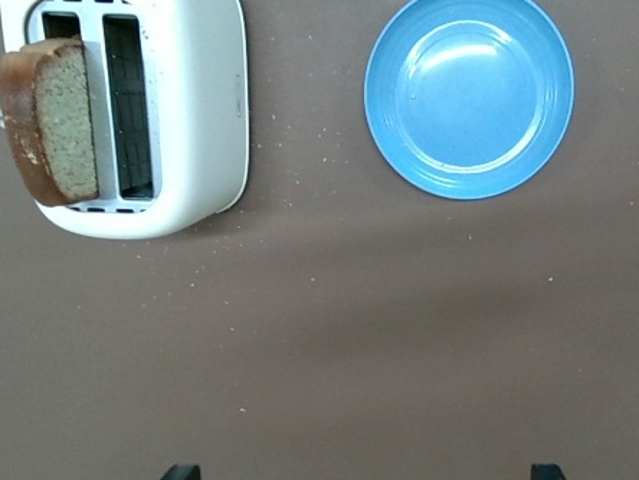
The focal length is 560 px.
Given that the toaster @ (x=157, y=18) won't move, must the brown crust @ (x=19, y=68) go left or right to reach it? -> right
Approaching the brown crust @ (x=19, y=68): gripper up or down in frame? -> up
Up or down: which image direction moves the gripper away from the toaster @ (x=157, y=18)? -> down
